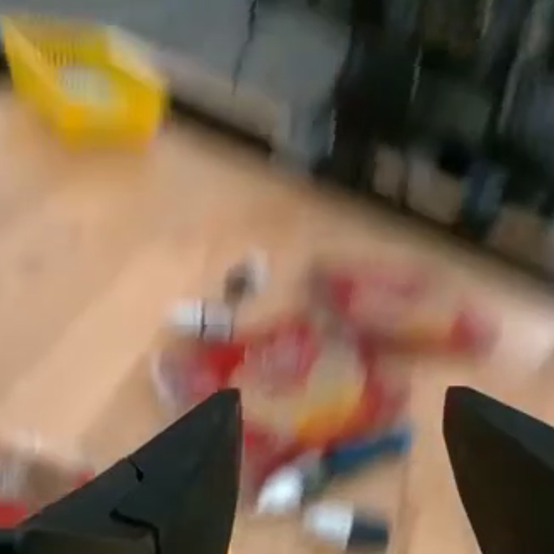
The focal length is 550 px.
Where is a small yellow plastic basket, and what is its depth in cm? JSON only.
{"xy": [102, 111], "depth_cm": 51.7}
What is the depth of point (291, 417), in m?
0.34
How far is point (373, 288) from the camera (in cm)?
48.7
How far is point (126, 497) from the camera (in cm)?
6.4
